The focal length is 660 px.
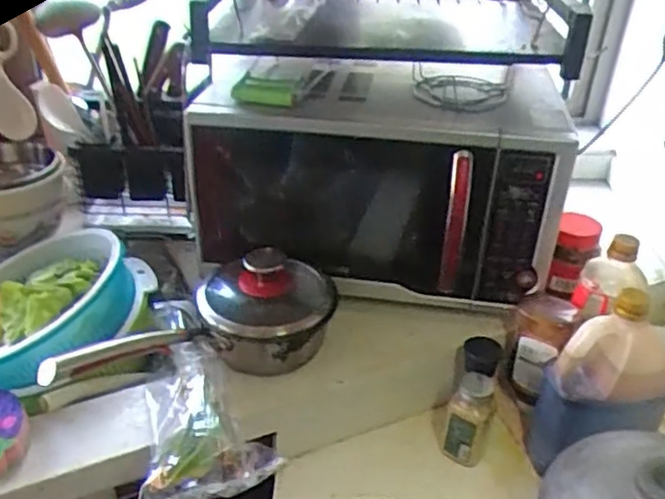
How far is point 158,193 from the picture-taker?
105.7 cm

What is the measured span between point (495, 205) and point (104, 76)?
642 millimetres

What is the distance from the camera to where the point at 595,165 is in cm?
135.3

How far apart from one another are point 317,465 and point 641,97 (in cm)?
87.2

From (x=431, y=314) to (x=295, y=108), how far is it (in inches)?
13.51

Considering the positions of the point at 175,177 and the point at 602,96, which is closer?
the point at 175,177

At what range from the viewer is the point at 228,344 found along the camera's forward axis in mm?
787

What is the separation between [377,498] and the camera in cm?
81.0

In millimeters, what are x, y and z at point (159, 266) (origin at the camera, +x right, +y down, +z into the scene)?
(-278, 27, 1049)

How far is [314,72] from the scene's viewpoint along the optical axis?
3.219 ft

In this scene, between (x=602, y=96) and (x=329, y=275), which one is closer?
(x=329, y=275)

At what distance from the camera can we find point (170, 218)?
1.074 metres

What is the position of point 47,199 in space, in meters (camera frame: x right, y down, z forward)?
(-0.446, -0.078, 1.015)

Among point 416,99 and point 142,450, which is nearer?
point 142,450

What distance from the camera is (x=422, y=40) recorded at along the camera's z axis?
34.69 inches

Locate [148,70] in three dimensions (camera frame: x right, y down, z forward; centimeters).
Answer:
(-29.8, -29.0, 106.1)

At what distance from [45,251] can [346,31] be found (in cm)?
54.9

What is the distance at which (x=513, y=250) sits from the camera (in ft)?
2.828

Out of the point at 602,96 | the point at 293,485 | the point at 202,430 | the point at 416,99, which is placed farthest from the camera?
the point at 602,96

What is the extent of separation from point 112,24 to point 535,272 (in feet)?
2.605

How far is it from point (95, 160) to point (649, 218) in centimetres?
99.7

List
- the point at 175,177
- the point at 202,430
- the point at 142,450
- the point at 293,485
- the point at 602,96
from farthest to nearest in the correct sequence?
the point at 602,96
the point at 175,177
the point at 293,485
the point at 142,450
the point at 202,430

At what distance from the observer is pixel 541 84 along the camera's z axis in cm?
103.3
